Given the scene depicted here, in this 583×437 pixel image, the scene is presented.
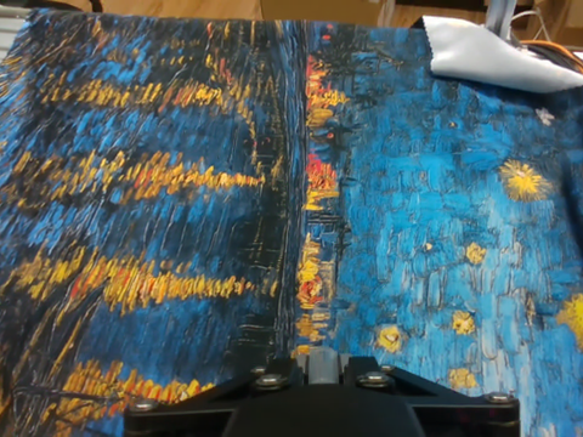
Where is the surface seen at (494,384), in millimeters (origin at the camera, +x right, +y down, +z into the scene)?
(183, 149, 485)

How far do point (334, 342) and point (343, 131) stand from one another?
0.909 ft

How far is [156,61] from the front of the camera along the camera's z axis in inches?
31.06

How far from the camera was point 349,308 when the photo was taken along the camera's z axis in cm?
54.1

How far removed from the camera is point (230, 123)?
705mm

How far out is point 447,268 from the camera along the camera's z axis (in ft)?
1.823

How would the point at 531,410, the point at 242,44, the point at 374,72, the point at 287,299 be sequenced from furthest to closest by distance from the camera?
the point at 242,44 → the point at 374,72 → the point at 287,299 → the point at 531,410

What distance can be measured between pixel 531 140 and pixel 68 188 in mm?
552

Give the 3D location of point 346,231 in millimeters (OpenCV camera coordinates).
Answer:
(60, 14, 594)

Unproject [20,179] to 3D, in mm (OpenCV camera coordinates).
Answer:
(-321, -47, 681)

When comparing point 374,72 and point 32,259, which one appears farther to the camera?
point 374,72

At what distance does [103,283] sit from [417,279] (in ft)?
1.059

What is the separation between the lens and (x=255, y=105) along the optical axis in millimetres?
721

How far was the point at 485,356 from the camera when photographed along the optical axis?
0.500 meters

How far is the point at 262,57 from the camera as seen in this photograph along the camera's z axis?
0.776 m

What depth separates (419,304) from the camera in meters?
0.536

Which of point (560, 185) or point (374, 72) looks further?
point (374, 72)

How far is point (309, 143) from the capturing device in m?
0.672

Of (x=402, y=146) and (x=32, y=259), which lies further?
(x=402, y=146)

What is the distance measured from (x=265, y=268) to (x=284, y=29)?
0.404 meters

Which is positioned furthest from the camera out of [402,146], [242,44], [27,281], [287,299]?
[242,44]

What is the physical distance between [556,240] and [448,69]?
0.281 metres

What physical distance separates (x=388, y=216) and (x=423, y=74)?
242mm
